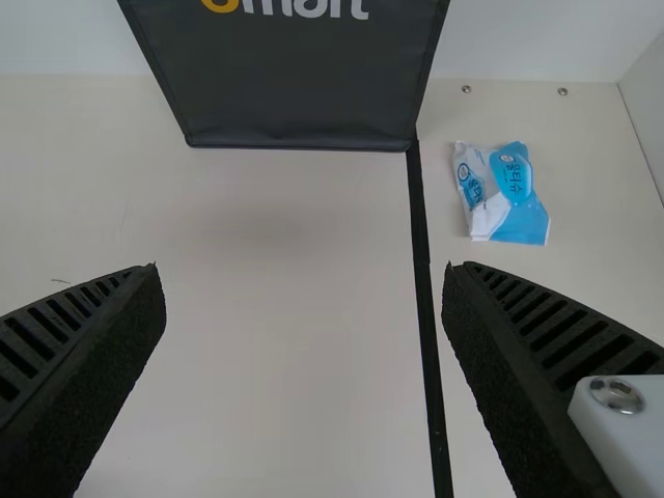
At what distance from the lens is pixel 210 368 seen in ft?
1.375

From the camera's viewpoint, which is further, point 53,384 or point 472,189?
point 472,189

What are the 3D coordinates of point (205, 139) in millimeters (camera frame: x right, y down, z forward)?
(-165, -142, 530)

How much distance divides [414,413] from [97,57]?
2.052 feet

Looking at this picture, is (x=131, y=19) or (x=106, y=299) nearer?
(x=106, y=299)

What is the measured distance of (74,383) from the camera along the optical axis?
0.072 metres

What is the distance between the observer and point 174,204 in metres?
0.502

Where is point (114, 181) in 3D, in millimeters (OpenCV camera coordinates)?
(-278, -86, 516)

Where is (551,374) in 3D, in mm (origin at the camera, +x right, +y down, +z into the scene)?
(39, 23, 73)

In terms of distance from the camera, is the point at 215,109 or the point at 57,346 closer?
the point at 57,346

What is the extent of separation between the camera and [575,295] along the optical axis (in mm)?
457

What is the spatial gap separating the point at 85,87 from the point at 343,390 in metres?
0.555

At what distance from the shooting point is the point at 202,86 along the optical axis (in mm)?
453

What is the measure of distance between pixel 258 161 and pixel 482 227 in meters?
0.290

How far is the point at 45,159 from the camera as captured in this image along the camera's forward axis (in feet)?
1.738

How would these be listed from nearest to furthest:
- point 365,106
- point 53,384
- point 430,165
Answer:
point 53,384, point 365,106, point 430,165

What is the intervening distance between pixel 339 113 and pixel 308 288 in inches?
8.34

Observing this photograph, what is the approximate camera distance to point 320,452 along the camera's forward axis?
38.7 cm

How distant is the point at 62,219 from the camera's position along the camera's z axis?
0.492 metres

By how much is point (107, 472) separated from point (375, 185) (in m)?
0.417

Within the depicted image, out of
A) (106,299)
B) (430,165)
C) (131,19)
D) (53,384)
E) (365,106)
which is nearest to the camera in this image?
(53,384)

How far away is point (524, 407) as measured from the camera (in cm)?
7.0

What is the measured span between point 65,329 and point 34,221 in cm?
51.4
